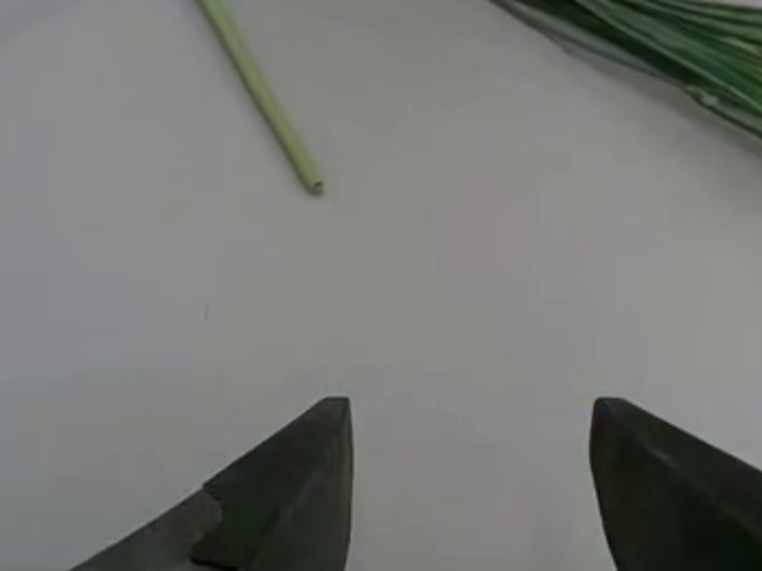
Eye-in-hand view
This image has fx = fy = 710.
**Question:** Suppose someone pokes the long green stem at pixel <233, 49> so it slides right in the picture; does it go away from the centre or toward the centre of the frame?
**Answer:** toward the centre

**Question:** If only the left half of the picture were kept, would the long green stem at pixel <233, 49> be cropped out?
**Answer:** no

